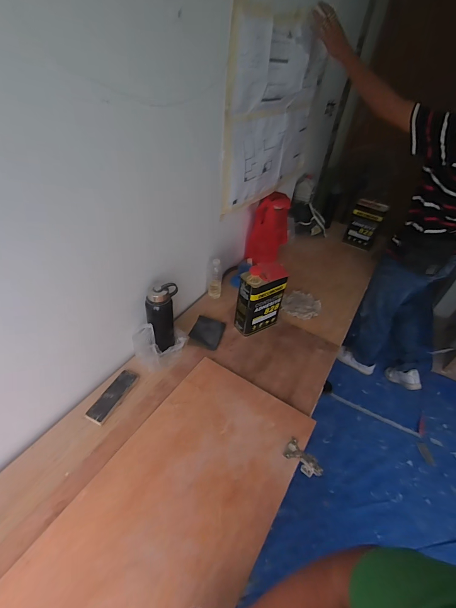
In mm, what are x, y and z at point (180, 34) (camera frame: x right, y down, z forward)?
(-108, -613, 672)

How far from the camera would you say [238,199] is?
115.8 cm

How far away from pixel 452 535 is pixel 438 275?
3.514 feet

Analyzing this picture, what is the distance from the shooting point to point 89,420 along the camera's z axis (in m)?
0.83

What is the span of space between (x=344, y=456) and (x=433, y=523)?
394mm

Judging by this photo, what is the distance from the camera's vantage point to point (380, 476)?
1.37 metres

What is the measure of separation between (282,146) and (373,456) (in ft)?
4.94

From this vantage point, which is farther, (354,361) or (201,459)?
(354,361)

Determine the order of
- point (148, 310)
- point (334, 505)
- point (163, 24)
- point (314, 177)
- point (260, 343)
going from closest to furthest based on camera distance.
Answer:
point (163, 24) < point (148, 310) < point (260, 343) < point (334, 505) < point (314, 177)

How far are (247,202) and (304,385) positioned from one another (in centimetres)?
74.5

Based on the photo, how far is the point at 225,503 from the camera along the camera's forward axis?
2.303ft

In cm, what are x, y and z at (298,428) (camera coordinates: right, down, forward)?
(20.2, 35.3, 83.8)

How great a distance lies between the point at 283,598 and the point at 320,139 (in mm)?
2242

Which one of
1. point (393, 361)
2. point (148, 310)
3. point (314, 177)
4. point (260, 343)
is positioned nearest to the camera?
point (148, 310)

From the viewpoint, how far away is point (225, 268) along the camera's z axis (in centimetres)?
136.2

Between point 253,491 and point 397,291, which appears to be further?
point 397,291

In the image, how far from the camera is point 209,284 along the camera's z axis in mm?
1266

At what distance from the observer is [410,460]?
141.5 cm

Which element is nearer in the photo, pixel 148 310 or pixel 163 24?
pixel 163 24

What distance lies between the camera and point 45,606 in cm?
55.3

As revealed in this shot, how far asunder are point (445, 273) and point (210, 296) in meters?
1.05

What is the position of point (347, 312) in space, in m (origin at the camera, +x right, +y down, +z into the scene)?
(0.516, 0.037, 1.266)

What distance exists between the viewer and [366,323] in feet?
5.29
